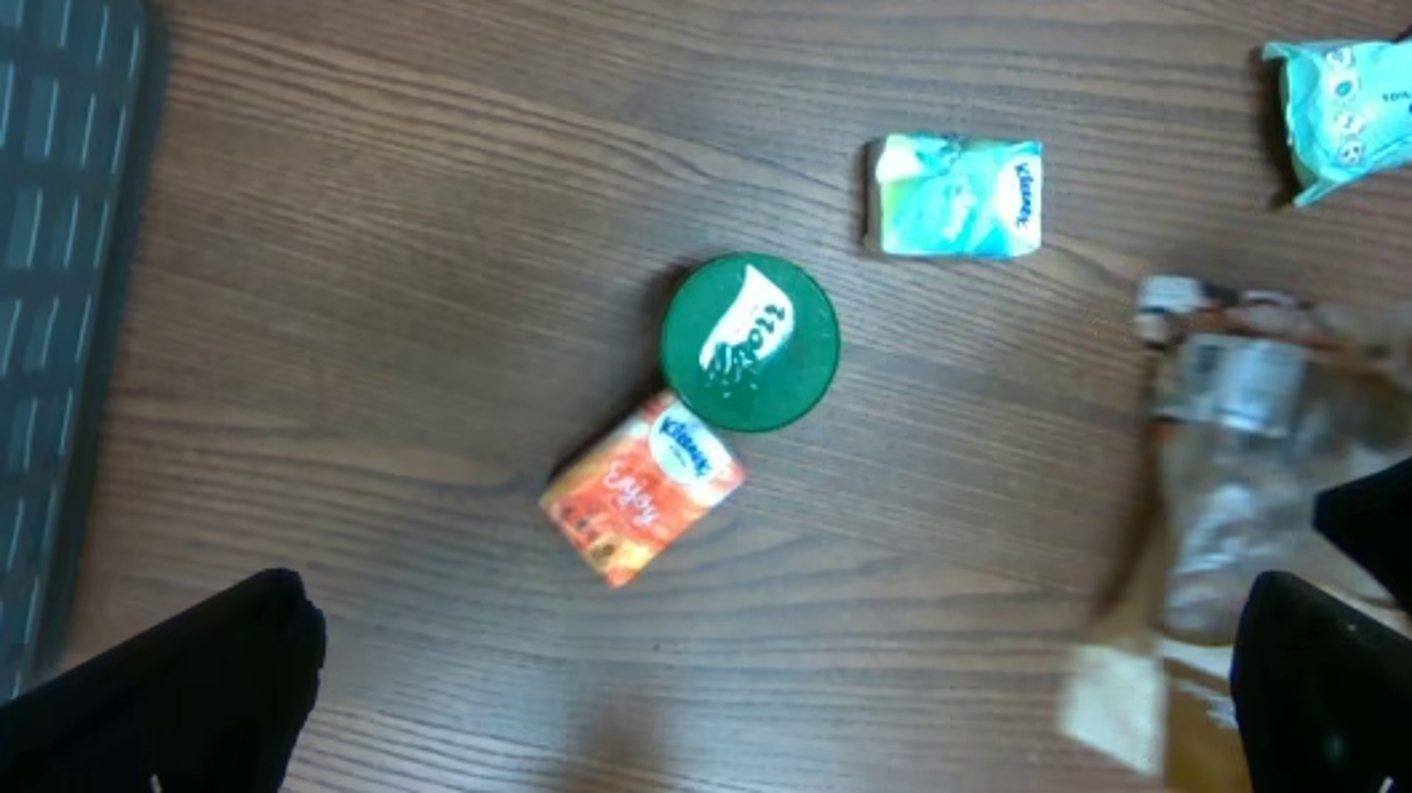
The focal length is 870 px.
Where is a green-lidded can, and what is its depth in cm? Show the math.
Location: (751, 343)
Endpoints: (751, 254), (751, 431)
Size in pixels = 431 - 254 = 177 px
Actual size ≈ 6.3 cm
Distance = focal length × actual size / size in pixels = 870 × 6.3 / 177 = 31.0 cm
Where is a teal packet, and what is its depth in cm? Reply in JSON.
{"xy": [1391, 102], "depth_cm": 39.0}
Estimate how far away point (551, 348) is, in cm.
38.5
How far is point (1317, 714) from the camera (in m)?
0.070
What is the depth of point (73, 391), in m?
0.325
